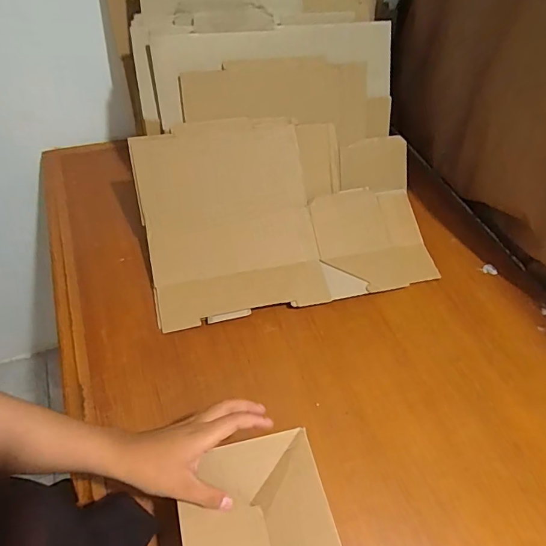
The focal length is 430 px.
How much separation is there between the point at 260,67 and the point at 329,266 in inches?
13.41

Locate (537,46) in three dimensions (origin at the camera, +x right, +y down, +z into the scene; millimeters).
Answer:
(364, -311, 591)

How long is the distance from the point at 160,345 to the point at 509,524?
1.619 feet

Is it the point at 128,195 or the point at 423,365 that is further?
the point at 128,195

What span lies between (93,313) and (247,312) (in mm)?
232

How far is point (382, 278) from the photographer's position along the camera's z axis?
0.708 m

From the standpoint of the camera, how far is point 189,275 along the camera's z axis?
683 mm

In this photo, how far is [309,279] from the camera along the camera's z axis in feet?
2.268

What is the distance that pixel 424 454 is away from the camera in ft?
1.825

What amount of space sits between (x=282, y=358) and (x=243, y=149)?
347 millimetres

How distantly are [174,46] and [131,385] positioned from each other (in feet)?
1.646

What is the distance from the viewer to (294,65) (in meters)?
0.711

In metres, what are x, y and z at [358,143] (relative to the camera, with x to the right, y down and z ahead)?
(0.153, -0.233, 0.775)

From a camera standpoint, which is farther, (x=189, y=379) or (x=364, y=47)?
(x=364, y=47)

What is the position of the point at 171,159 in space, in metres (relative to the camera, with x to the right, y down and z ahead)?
(-0.165, -0.185, 0.698)

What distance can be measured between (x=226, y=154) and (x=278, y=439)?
1.503 ft

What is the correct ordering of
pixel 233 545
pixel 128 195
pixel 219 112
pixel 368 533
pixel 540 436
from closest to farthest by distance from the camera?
pixel 233 545, pixel 368 533, pixel 540 436, pixel 219 112, pixel 128 195

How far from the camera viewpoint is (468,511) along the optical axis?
1.689 ft

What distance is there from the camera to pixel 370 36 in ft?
2.344

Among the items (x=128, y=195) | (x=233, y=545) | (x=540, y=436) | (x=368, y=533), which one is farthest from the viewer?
(x=128, y=195)

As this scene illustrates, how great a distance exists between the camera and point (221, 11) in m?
0.680

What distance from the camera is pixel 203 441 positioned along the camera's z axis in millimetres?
407

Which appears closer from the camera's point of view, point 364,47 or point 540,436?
point 540,436
